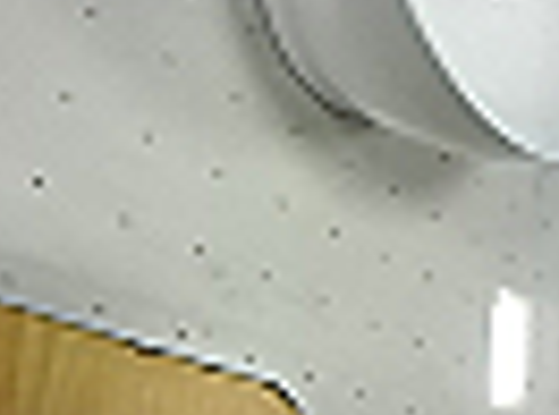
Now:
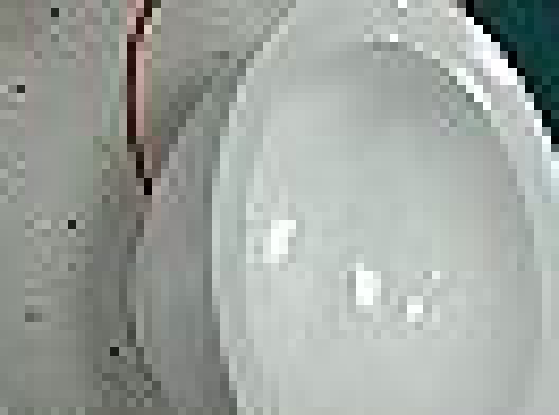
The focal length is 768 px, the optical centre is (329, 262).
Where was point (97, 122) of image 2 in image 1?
out of view
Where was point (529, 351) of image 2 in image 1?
out of view
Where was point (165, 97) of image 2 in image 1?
out of view
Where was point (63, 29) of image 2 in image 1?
out of view
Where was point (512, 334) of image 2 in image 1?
out of view
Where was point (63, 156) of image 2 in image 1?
out of view
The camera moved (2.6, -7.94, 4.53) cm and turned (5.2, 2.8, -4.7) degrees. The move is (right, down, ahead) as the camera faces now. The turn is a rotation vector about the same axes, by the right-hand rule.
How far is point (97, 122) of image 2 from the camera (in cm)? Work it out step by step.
In image 1: out of view, so can't triangulate
Estimated depth ≈ 21.2 cm
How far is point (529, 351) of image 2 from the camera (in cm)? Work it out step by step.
In image 1: out of view, so can't triangulate
Estimated depth ≈ 23.3 cm
